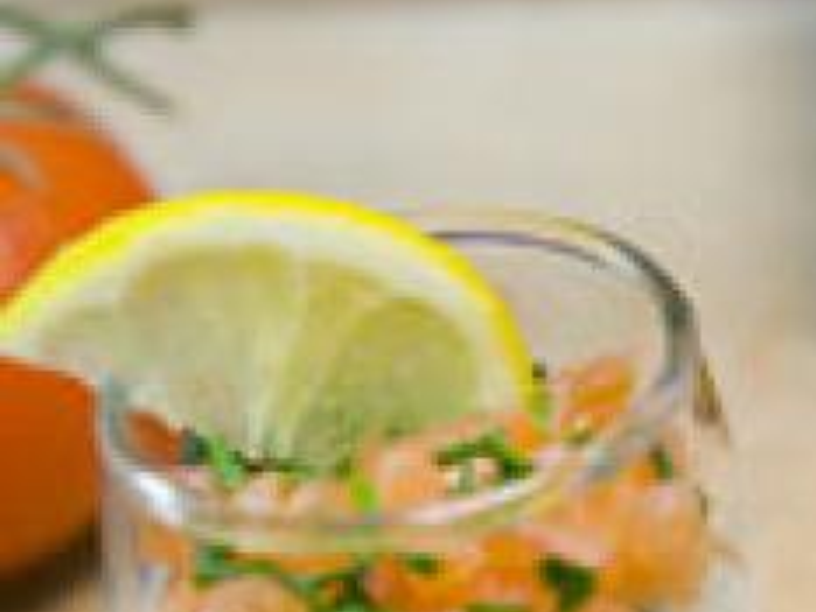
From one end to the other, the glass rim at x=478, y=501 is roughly 0.049 meters.
